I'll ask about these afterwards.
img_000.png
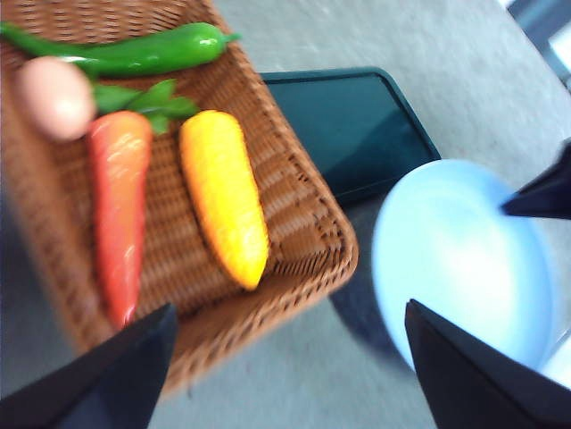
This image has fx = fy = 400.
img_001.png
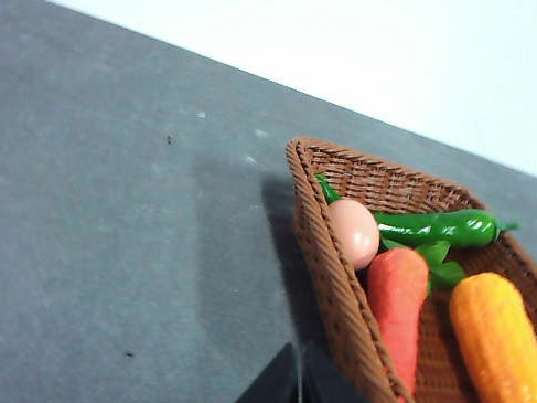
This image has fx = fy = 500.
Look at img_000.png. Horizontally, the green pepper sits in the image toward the left.
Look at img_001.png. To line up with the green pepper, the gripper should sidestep right.
